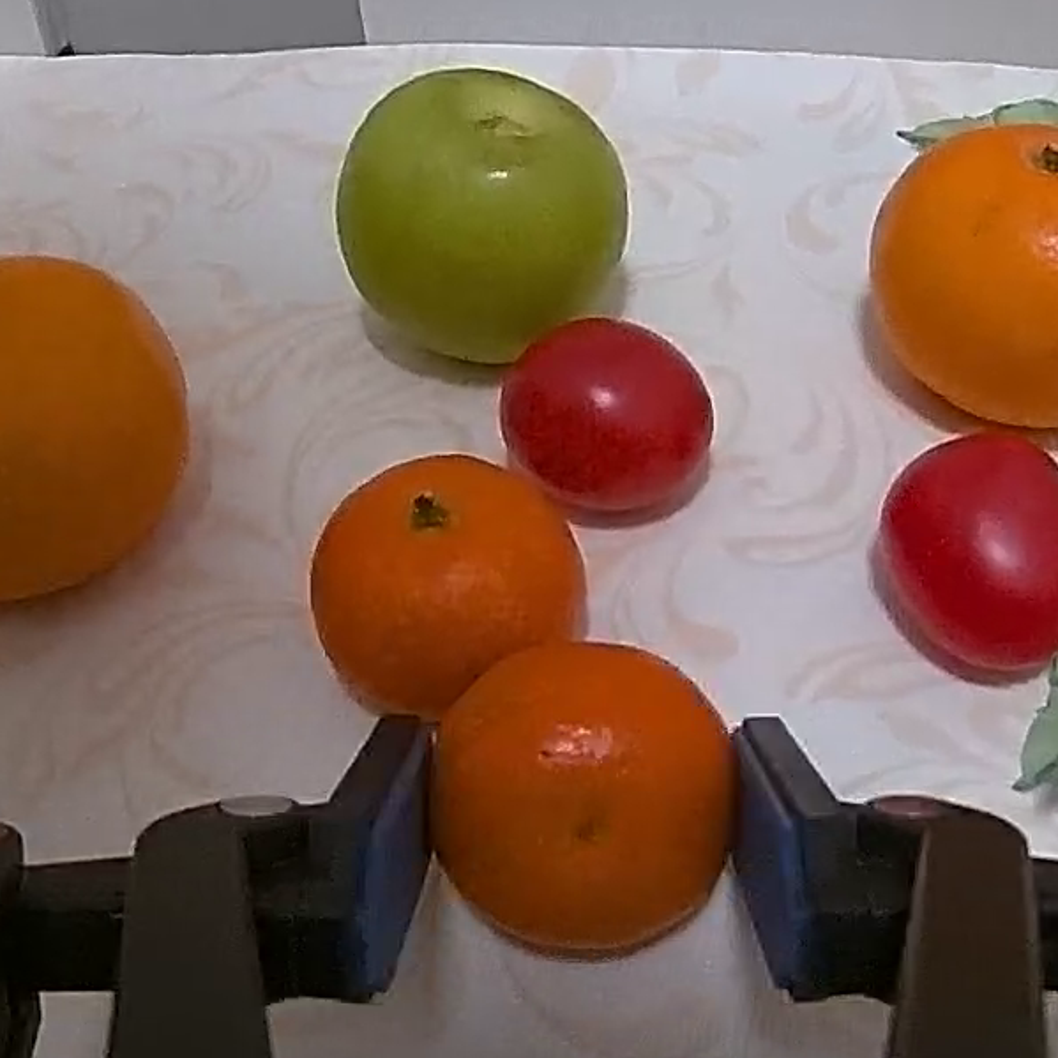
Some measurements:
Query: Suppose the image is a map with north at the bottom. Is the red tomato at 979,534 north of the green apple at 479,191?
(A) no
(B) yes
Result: B
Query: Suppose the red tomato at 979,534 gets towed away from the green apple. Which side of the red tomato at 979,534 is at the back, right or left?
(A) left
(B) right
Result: A
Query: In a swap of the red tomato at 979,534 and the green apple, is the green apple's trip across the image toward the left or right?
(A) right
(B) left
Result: A
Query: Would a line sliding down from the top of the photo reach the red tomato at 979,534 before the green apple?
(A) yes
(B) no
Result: B
